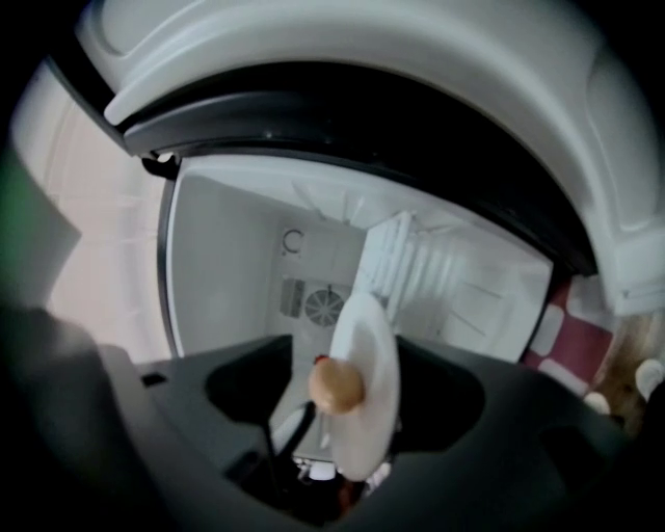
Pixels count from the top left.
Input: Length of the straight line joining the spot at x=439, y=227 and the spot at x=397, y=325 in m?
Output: ~0.263 metres
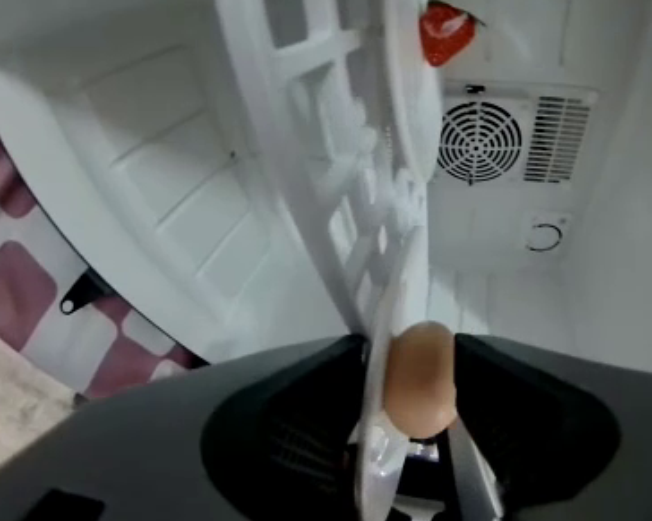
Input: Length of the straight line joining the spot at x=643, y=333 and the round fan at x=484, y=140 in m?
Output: ~0.196 metres
